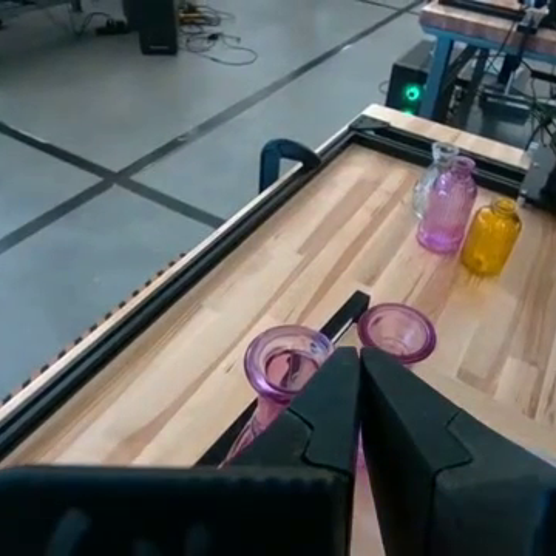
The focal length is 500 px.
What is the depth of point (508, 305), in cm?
63.8
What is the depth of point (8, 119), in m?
2.595
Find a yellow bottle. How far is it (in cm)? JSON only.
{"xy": [494, 229], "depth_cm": 63.7}
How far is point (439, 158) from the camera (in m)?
0.698
